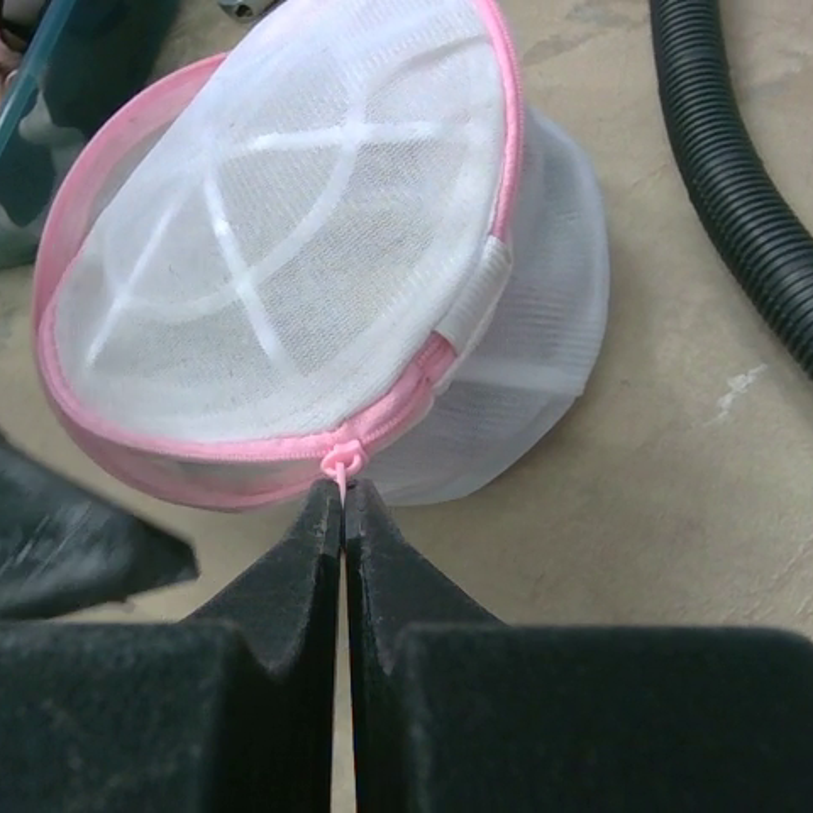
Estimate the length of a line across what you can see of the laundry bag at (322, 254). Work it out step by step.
Real size ≈ 17.3 cm
Opposite edges: (39, 254), (607, 254)
Size in the image = 607 − 39 = 568 px
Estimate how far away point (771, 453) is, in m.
0.228
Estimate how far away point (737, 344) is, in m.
0.245
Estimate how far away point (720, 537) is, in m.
0.227
